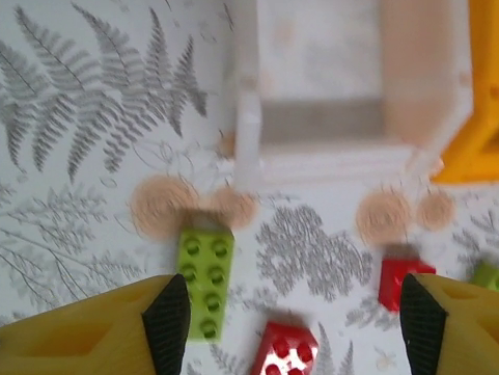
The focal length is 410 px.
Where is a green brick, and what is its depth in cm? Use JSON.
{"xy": [205, 282], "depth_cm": 23.6}
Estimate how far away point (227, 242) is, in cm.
23.9
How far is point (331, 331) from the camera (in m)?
0.28
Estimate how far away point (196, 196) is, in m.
0.25
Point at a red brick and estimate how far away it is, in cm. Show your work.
Location: (283, 357)
Edges: (256, 353), (311, 371)
Size in pixels = √((311 - 256)² + (371 - 353)²) = 58 px
Physical size ≈ 3.7 cm
Depth = focal length · physical size / size in pixels = 410 · 3.7 / 58 = 26.2 cm
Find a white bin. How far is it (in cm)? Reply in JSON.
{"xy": [320, 41], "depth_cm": 26.9}
